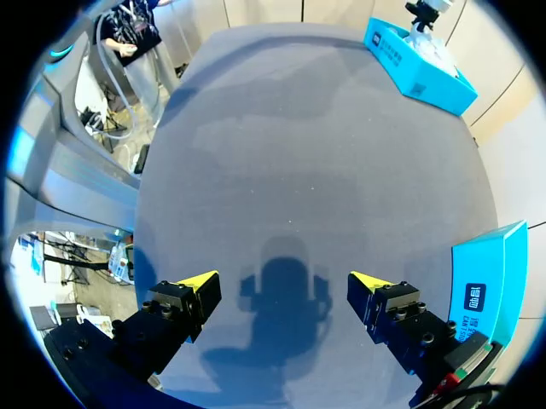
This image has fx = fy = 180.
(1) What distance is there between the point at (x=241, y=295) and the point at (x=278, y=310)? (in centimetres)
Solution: They're about 6.0 centimetres apart.
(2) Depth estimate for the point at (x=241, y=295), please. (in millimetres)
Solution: Around 241 millimetres.
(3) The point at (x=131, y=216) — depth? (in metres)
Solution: The depth is 0.519 metres.
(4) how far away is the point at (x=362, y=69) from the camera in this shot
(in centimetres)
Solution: The point at (x=362, y=69) sits about 36.6 centimetres away.
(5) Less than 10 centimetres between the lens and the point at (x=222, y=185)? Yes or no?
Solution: no
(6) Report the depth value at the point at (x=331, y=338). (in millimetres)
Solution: Depth: 220 millimetres.
